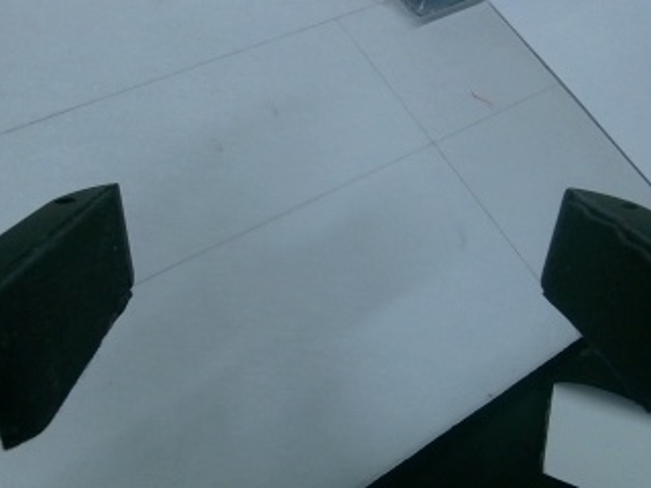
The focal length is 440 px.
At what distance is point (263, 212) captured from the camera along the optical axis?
0.19 metres

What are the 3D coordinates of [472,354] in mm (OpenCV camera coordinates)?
(59, 44, 179)

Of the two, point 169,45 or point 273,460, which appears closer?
point 273,460

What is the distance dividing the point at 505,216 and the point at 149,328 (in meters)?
0.16

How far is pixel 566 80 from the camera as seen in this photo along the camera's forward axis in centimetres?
24.5

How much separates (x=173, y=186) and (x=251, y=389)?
3.63 inches

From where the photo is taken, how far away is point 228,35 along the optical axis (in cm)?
22.8

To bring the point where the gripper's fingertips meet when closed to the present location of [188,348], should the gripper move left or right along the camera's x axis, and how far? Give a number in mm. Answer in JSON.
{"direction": "left", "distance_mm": 52}

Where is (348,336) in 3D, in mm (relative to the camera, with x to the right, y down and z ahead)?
(9, 37, 175)

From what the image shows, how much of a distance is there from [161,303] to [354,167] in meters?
0.10

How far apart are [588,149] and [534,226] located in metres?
0.06

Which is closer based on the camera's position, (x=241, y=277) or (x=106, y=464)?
(x=106, y=464)

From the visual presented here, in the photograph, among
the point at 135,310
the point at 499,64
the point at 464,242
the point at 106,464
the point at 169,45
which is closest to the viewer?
the point at 106,464

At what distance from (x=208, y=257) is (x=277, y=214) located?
0.04 m

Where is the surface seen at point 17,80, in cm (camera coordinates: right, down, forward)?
(-14.5, -7.7, 20.1)

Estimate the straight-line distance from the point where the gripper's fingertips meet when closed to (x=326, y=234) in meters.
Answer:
0.08

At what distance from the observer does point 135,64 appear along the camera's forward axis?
0.700ft

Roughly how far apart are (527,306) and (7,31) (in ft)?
0.91

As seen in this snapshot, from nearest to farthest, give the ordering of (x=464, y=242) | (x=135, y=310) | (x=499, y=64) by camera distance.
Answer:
(x=135, y=310) < (x=464, y=242) < (x=499, y=64)

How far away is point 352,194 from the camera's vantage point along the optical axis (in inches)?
7.89

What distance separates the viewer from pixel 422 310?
0.18 meters

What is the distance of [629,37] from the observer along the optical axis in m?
0.27

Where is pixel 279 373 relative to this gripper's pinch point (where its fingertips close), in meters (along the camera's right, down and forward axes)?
(-0.018, 0.053, 0.058)

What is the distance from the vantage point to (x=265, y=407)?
0.16 meters

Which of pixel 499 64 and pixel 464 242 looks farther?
pixel 499 64

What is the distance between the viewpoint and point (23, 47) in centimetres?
20.9

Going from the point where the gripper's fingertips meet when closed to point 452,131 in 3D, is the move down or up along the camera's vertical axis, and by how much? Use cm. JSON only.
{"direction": "up", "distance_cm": 5.2}
